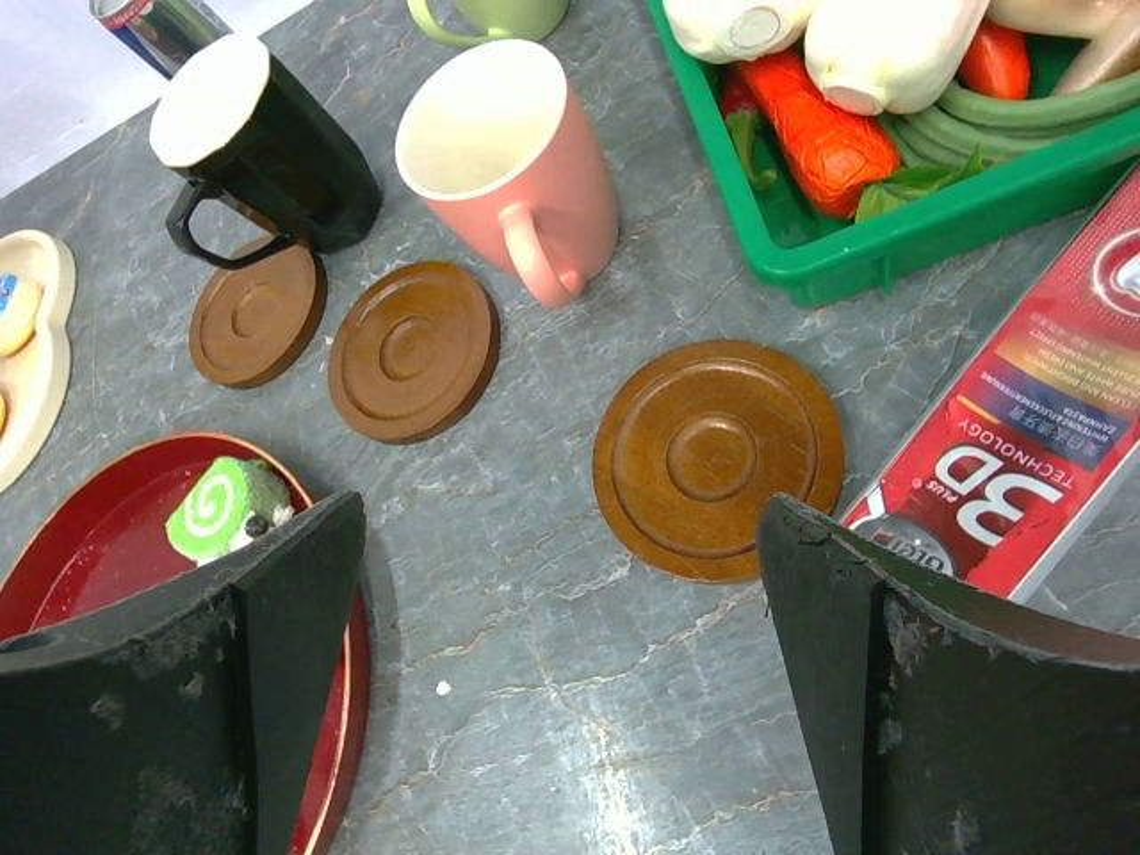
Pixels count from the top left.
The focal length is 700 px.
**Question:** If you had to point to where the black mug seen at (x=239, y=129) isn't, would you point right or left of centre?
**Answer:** Right

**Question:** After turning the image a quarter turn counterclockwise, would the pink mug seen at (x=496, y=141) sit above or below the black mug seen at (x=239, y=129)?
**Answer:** Above

